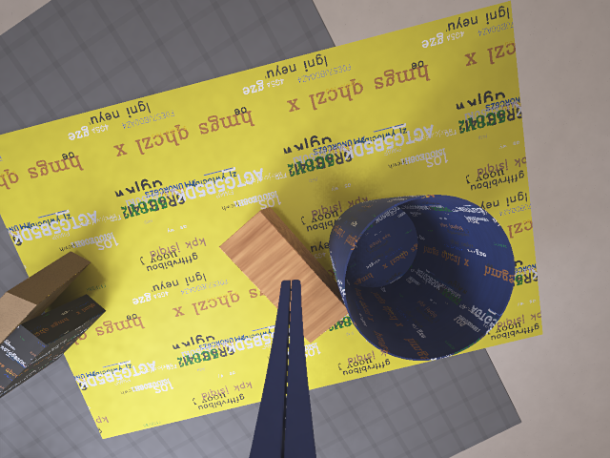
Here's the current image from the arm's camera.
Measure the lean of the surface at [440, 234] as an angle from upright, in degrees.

3

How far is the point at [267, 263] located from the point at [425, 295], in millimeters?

171

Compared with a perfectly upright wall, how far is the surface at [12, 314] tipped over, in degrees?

72

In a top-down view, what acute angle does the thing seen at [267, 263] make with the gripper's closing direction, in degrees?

51

